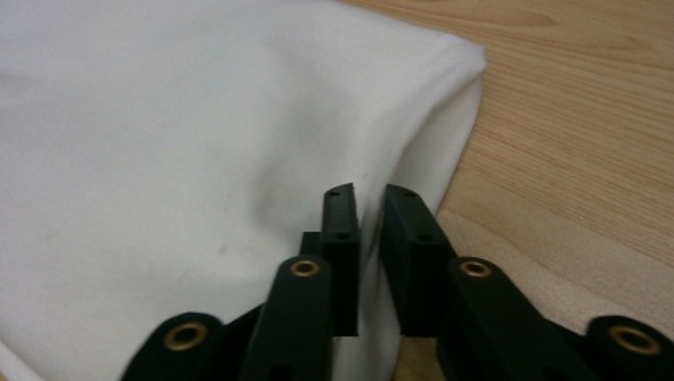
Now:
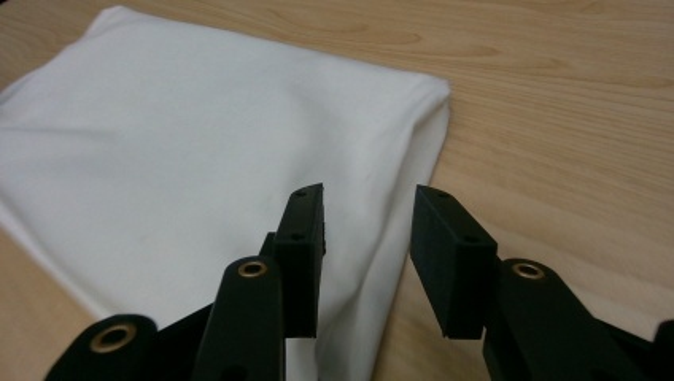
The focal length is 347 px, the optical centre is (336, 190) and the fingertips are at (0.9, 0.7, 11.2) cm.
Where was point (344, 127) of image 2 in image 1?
[338, 100]
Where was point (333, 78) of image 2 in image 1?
[328, 29]
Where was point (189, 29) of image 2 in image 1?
out of view
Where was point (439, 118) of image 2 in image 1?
[467, 101]
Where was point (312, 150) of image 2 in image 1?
[293, 129]
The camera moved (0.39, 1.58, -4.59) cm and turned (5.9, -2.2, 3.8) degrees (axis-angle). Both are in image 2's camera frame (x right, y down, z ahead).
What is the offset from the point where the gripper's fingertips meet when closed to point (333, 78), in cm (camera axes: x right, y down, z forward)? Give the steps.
Match in image 1: (328, 29)
Lens distortion: small
Without the rotation = (328, 29) rotated by (-5.9, 2.2, -3.8) degrees = (332, 71)
Parallax in y = 71 − 78 = -7 px, too small to triangulate
Estimated depth ≈ 20.1 cm
Right of the camera = (x − centre x) × depth ÷ focal length = (333 − 336) × 20.1 ÷ 347 = -0.2 cm
Down from the camera = (y − centre y) × depth ÷ focal length = (78 − 190) × 20.1 ÷ 347 = -6.5 cm
Offset = (right, down, depth) − fingertips = (-0.2, -6.5, 20.1) − (0.9, 0.7, 11.2) = (-1.1, -7.2, 8.9) cm
Between the fingers? no
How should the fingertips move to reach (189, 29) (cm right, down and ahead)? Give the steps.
Match in image 1: out of view, so can't triangulate
Estimated depth ≈ 26.1 cm
Right of the camera = (x − centre x) × depth ÷ focal length = (189 − 336) × 26.1 ÷ 347 = -11.1 cm
Down from the camera = (y − centre y) × depth ÷ focal length = (29 − 190) × 26.1 ÷ 347 = -12.1 cm
Offset = (right, down, depth) − fingertips = (-11.1, -12.1, 26.1) − (0.9, 0.7, 11.2) = (-12.0, -12.8, 14.9) cm
Between the fingers? no
